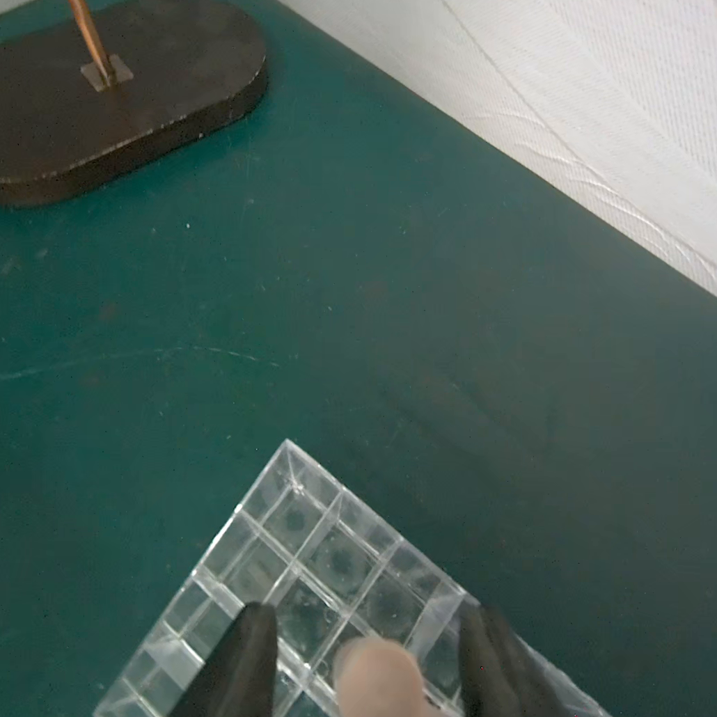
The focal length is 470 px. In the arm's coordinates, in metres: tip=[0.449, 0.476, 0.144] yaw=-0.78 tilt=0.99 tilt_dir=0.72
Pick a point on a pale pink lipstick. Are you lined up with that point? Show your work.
Pale pink lipstick: at (379, 688)
Going straight down, the gripper lands at: (330, 643)
Offset right in the image ≈ 0.005 m
Offset up in the image ≈ -0.009 m
Image right, in the arm's axes = (cos(yaw), sin(yaw)) = (cos(-0.78), sin(-0.78)) = (0.711, -0.703)
Image up, in the arm's axes = (-sin(yaw), cos(yaw)) = (0.703, 0.711)
Move = offset right · image right + offset up · image up = 0.005 · (0.711, -0.703) + (-0.009) · (0.703, 0.711) = (-0.003, -0.010) m
Goal = tip + move = (0.449, 0.476) + (-0.003, -0.010) = (0.446, 0.466) m
Distance to move = √((-0.003)² + (-0.010)²) = 0.010 m
Lined up (within 0.02 m)? 0.010 < 0.02, so yes
